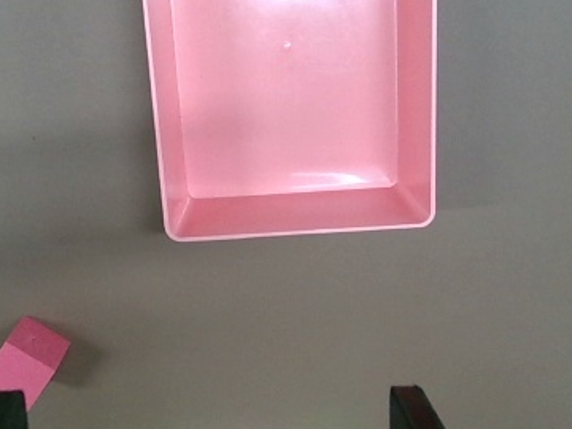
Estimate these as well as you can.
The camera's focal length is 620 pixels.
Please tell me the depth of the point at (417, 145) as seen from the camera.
57.6 cm from the camera.

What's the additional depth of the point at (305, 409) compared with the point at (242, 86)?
It's 12.3 cm farther away.

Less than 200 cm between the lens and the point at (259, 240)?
yep

